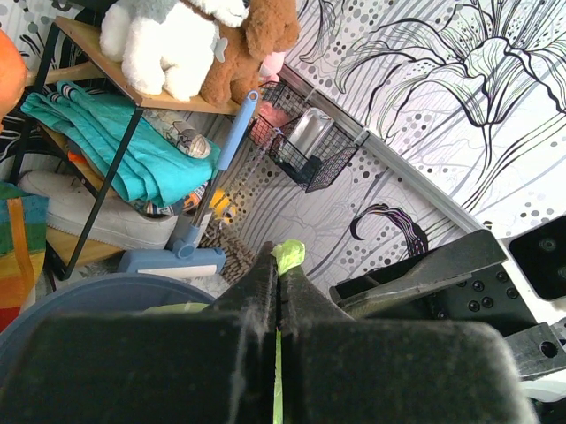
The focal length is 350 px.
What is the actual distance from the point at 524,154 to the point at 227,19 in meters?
0.585

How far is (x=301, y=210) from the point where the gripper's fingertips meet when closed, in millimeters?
770

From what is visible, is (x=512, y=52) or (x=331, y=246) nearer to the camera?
(x=512, y=52)

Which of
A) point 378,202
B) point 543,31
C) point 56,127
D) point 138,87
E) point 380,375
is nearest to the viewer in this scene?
point 380,375

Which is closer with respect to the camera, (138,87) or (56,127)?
(138,87)

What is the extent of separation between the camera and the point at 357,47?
0.767 metres

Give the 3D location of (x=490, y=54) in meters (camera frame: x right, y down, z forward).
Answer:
(0.395, -0.311, 0.646)

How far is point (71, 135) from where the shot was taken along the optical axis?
20.34 inches

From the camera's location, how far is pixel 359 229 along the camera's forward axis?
84.3 cm

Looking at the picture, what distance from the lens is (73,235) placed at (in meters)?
0.651

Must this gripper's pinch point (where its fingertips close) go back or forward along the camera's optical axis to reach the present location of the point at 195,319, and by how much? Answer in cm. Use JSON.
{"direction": "back", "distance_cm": 11.5}

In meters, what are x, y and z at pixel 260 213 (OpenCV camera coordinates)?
(-0.064, -0.012, 0.984)

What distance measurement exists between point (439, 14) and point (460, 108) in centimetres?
19.1

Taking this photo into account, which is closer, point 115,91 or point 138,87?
point 138,87

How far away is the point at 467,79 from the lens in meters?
0.671

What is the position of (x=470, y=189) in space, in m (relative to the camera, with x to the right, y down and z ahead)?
(0.387, -0.058, 0.702)

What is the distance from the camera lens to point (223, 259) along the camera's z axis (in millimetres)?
818

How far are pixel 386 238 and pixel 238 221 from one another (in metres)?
0.438

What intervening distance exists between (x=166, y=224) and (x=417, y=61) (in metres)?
0.619

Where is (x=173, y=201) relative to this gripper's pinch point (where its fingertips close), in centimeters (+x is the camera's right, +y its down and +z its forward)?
(-17.9, -4.2, 41.9)

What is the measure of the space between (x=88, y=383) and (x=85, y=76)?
678 millimetres

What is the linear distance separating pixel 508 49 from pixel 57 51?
78.8 cm

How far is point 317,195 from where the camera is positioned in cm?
88.5

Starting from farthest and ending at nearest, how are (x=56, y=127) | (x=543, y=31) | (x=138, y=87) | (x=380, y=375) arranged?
(x=543, y=31), (x=56, y=127), (x=138, y=87), (x=380, y=375)

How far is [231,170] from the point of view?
3.292ft

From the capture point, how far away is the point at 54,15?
0.519 meters

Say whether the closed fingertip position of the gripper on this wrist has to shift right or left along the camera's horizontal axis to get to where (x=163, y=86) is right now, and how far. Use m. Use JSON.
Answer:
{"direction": "left", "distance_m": 0.172}
